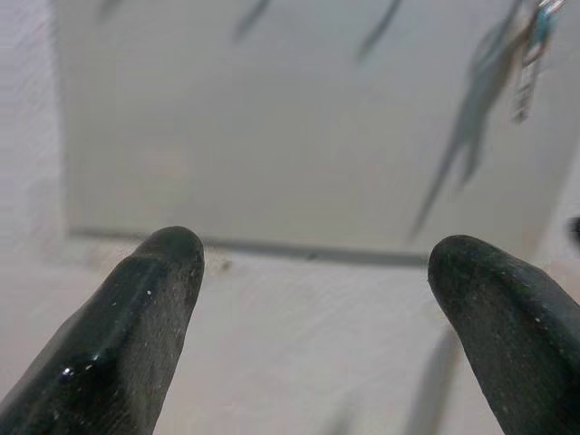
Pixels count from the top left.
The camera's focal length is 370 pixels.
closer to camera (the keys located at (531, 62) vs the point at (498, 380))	the point at (498, 380)
